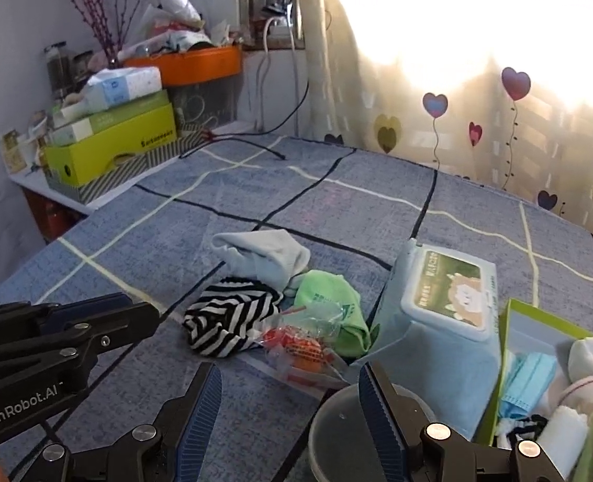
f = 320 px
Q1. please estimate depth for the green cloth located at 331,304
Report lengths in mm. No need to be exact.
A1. 253 mm.

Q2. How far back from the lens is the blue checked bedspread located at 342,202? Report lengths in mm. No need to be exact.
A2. 436 mm.

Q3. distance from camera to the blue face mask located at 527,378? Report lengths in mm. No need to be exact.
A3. 172 mm.

